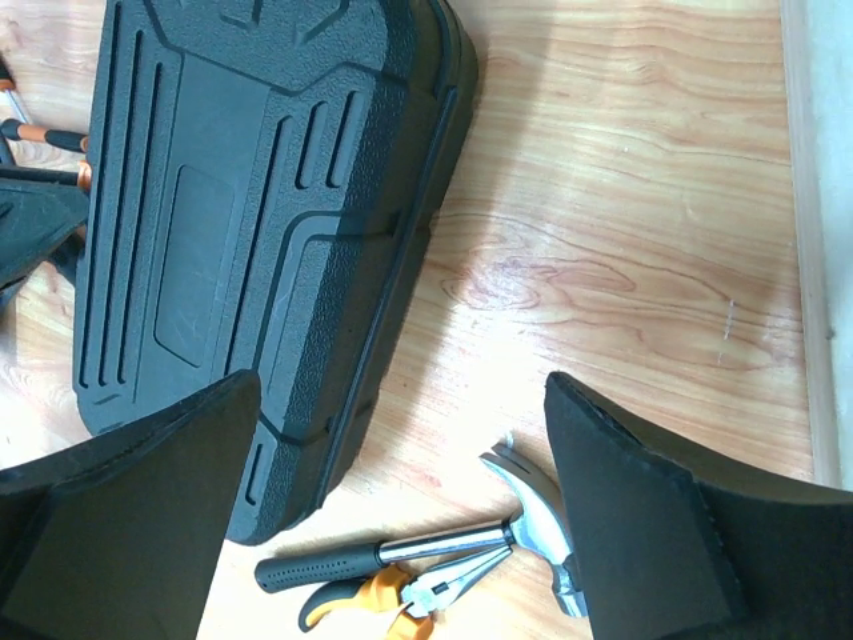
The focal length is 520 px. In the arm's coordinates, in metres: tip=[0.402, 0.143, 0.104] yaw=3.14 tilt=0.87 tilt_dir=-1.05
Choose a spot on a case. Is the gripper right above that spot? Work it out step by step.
Case: at (228, 200)
Where the gripper would land: (509, 337)
Gap right in the image: about -0.091 m
Gap up in the image: about 0.057 m
Image right, in the arm's axes = (cos(yaw), sin(yaw)) = (cos(3.14), sin(3.14)) = (-1.000, 0.002)
Image up, in the arm's axes = (-sin(yaw), cos(yaw)) = (-0.002, -1.000)
Move = gap right * image right + gap up * image up = -0.091 * (-1.000, 0.002) + 0.057 * (-0.002, -1.000) = (0.091, -0.057) m
Goal = tip + move = (0.402, 0.143) + (0.091, -0.057) = (0.493, 0.086) m
Length of the move = sqrt(0.091^2 + (-0.057)^2) = 0.107 m
Lined up (within 0.02 m)? 0.107 >= 0.02, so no
